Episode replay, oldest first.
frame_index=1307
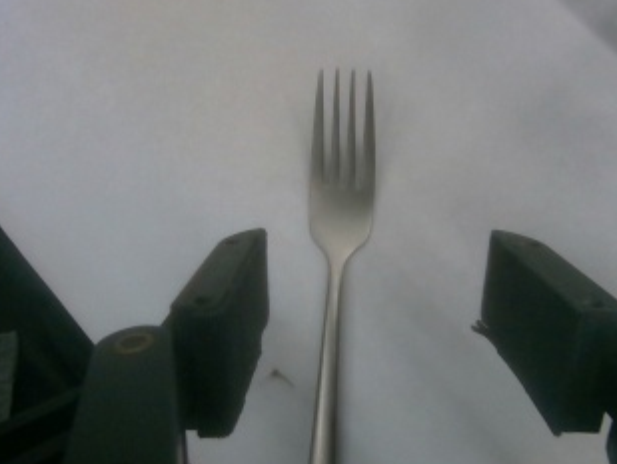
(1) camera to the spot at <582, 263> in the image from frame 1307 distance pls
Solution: Maybe 14.9 centimetres.
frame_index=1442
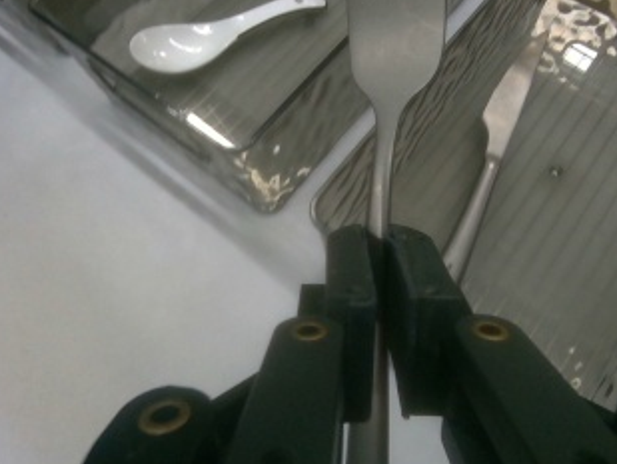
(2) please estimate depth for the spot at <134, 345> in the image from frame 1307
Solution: Roughly 6.8 centimetres.
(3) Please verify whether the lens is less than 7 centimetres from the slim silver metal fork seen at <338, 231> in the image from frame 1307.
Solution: No
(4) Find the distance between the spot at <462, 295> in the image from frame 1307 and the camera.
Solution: Looks like 15.4 centimetres.
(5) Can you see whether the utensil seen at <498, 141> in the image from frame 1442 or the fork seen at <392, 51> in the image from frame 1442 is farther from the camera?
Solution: The utensil.
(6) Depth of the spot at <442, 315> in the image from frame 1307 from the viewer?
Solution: I'd say 15.5 centimetres.
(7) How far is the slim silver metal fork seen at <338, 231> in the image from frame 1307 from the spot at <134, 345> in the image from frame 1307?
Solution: Around 10.2 centimetres, point to point.
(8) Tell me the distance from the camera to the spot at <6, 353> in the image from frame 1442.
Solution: Maybe 24.8 centimetres.
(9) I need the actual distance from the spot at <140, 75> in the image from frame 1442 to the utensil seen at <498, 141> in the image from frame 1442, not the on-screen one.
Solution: 23.8 centimetres or so.
